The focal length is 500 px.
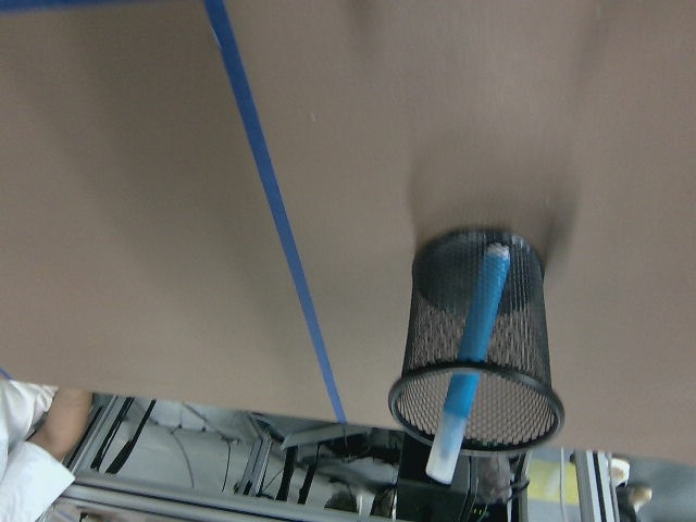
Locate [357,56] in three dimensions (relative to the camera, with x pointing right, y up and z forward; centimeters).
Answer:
(0.4, 9.9, 24.5)

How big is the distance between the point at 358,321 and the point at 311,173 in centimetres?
13.9

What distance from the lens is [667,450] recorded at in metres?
0.455

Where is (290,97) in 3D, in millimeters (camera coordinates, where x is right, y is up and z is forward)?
(-31, 86, 267)

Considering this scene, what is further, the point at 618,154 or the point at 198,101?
the point at 198,101

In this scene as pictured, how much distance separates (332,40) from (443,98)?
6.1 centimetres

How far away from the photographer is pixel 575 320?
348mm

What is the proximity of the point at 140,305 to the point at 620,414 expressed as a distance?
1.380 ft

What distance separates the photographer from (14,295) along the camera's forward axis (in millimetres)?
463

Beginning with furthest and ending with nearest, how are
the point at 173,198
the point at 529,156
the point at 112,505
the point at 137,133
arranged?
the point at 112,505 → the point at 173,198 → the point at 137,133 → the point at 529,156

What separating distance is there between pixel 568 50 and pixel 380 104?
0.091 m

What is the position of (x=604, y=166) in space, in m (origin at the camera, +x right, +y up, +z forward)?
(0.135, 0.049, 0.265)

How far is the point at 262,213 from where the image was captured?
330mm

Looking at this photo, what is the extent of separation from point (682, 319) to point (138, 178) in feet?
1.219

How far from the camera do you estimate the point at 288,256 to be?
354 mm

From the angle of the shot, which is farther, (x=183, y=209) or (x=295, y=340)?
(x=295, y=340)

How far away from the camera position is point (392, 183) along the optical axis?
0.967 feet

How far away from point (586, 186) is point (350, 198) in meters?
0.134

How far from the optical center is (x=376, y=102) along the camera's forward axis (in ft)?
0.858

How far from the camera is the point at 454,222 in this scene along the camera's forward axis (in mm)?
306

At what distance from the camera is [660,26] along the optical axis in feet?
0.697

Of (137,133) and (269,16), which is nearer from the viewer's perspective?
(269,16)

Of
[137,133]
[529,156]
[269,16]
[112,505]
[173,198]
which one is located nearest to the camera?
[269,16]
